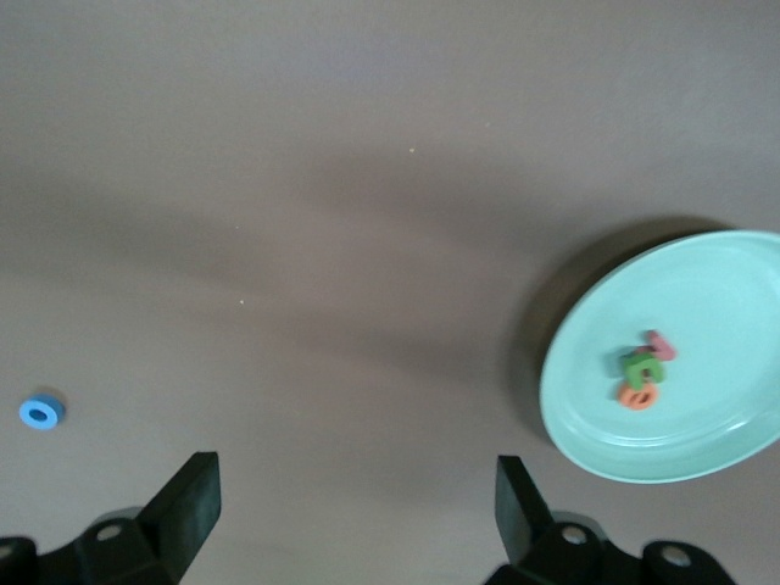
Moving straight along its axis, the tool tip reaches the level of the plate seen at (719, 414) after 17.8 cm.
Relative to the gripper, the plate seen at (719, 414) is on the right.
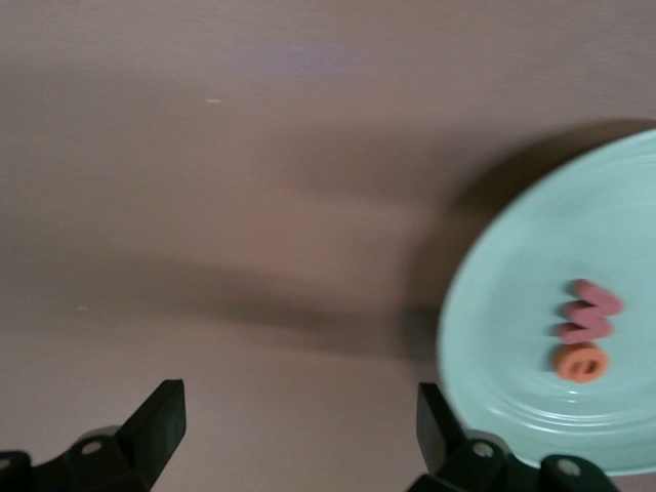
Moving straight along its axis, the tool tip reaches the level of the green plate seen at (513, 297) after 4.6 cm.
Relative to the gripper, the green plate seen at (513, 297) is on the right.
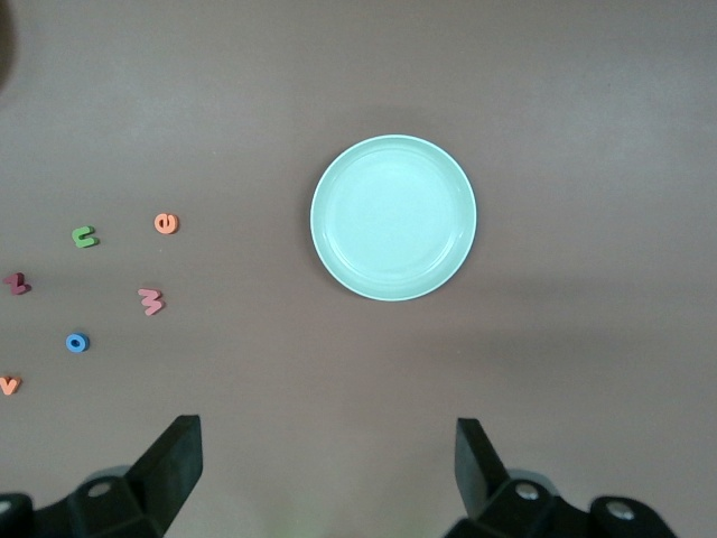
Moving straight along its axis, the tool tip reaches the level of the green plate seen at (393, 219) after 38.4 cm.
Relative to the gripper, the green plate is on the right.
